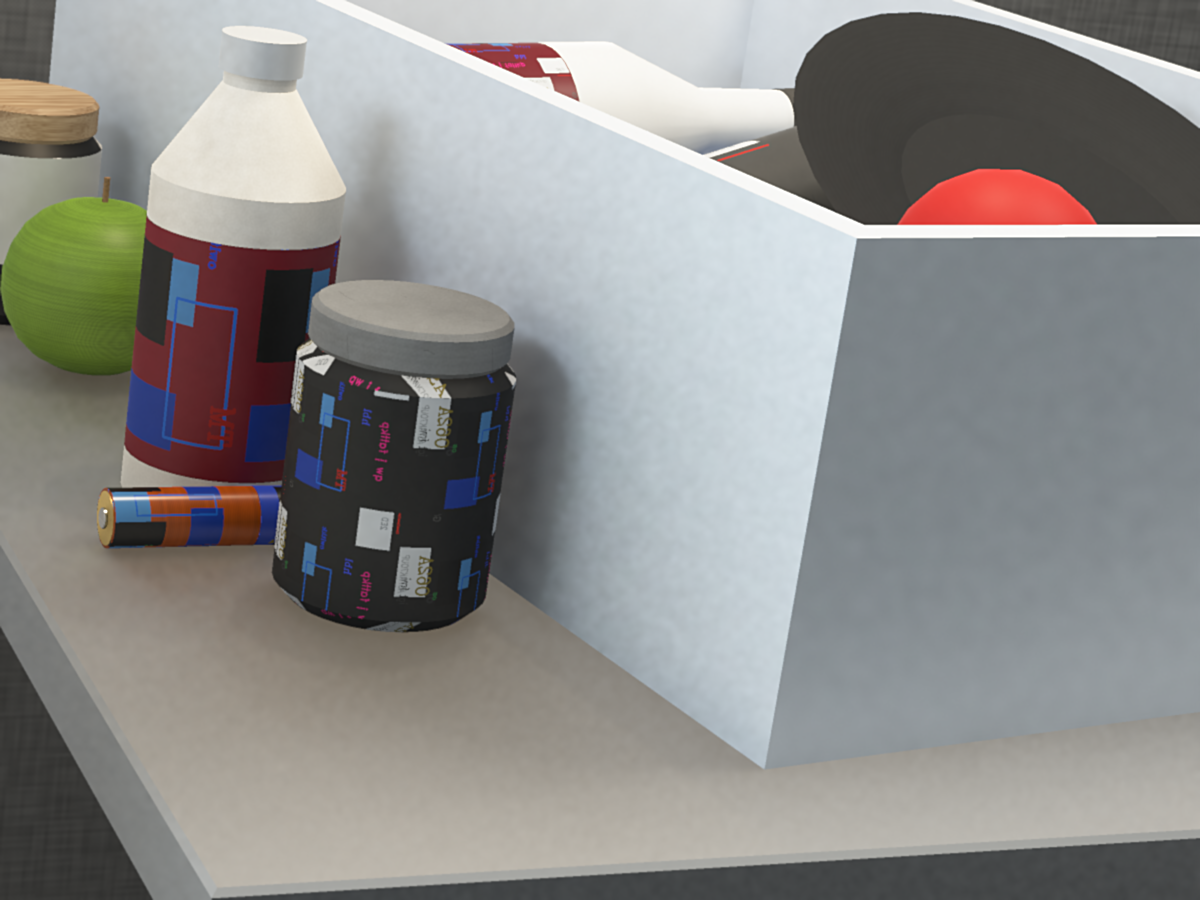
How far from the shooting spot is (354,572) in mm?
936

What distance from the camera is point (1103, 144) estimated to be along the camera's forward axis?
1181mm

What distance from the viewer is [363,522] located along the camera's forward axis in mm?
931

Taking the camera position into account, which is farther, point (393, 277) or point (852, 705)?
point (393, 277)

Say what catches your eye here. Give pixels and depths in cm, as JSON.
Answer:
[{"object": "jar", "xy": [395, 455], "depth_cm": 92.3}]

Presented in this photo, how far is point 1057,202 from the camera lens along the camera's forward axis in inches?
37.80

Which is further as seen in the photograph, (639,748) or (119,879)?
(119,879)

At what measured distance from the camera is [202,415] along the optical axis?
39.99 inches

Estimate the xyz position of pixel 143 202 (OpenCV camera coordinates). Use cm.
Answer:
(-19.9, -10.8, 124.8)

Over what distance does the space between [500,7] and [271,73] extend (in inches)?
17.54

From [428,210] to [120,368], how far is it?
187mm

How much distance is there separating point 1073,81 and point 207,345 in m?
0.403

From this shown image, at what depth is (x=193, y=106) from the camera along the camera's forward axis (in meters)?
1.202

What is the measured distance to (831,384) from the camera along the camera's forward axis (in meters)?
0.847

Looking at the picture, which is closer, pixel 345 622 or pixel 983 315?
pixel 983 315

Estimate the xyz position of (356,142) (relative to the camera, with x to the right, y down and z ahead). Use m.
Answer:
(-0.092, -0.117, 1.084)

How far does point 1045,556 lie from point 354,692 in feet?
0.740

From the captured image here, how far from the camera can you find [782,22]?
58.83 inches
